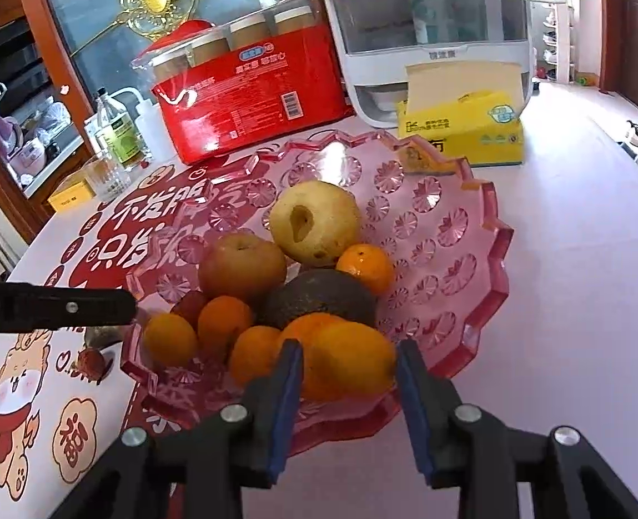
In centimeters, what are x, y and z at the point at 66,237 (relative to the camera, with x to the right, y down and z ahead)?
(-50.4, -4.3, 53.8)

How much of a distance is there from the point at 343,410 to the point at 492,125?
297 mm

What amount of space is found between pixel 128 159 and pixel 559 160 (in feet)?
2.52

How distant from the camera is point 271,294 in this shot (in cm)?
21.5

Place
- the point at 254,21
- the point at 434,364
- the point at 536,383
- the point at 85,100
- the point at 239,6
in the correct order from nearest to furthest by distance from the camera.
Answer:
the point at 434,364
the point at 536,383
the point at 254,21
the point at 239,6
the point at 85,100

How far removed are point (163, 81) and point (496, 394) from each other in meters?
0.56

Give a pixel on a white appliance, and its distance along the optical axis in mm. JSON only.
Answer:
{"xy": [431, 34], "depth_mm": 321}

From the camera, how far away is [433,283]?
0.21 metres

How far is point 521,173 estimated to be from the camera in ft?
0.99

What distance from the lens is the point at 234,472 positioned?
6.4 cm

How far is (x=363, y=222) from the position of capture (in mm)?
289

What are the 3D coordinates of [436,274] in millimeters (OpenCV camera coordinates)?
(77, 10, 214)

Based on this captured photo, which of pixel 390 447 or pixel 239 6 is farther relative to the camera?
pixel 239 6

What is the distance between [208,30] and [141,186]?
0.30 m

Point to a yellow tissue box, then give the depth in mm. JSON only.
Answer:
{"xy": [465, 128], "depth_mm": 296}

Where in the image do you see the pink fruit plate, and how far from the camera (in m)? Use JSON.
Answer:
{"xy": [465, 262], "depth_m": 0.191}

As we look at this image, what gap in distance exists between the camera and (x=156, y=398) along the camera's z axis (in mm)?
159

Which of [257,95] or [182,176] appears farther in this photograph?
[182,176]

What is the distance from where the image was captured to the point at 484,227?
18.8 centimetres

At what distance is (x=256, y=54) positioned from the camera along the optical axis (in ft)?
1.35
